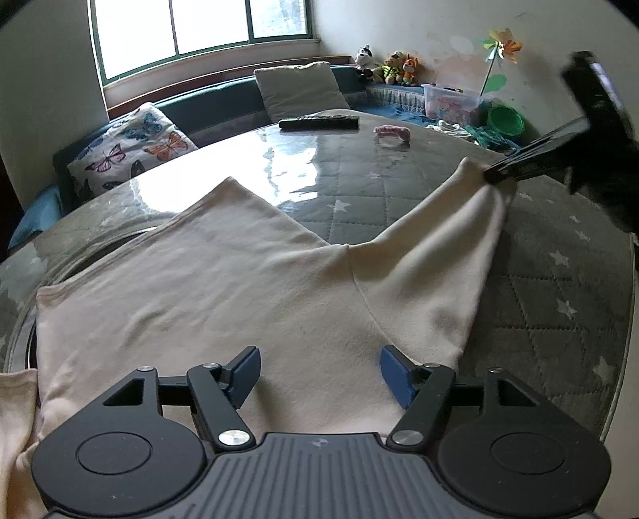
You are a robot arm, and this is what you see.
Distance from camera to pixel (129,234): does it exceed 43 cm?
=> no
